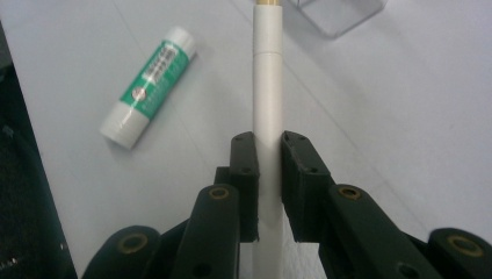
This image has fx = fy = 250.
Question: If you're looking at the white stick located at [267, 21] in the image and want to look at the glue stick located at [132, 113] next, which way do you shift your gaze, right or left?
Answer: left

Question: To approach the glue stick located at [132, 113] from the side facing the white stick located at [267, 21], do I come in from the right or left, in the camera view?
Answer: right

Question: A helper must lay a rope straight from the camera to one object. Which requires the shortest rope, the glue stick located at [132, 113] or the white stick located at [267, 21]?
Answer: the white stick

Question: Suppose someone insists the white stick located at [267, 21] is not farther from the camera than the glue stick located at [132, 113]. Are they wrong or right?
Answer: right

